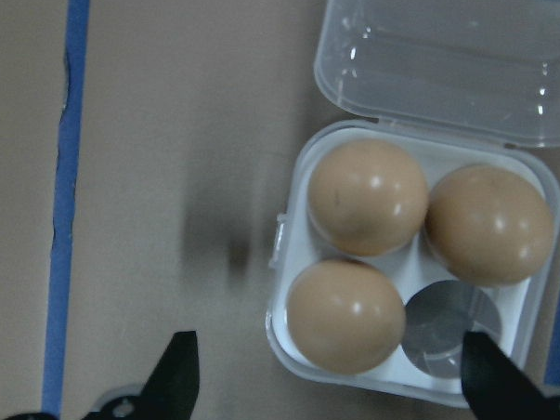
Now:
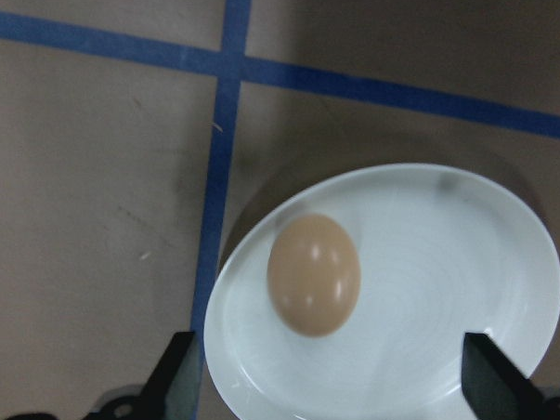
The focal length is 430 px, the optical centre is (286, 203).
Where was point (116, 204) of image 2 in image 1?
out of view
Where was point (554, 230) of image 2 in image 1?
out of view
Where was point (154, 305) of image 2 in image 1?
out of view
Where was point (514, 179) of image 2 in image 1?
out of view
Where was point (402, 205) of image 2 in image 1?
out of view
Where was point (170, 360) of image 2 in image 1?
on the gripper
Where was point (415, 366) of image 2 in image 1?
out of view
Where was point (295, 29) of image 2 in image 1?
out of view
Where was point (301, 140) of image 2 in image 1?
out of view
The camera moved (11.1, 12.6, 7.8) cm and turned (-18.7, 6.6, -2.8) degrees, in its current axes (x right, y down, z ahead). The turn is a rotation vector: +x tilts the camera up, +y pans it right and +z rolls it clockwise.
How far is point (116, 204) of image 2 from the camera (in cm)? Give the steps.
In image 1: out of view, so can't triangulate
Depth by eye ~ 20.6 cm
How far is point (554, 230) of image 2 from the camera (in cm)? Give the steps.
In image 1: out of view, so can't triangulate
Depth by eye ~ 23.1 cm
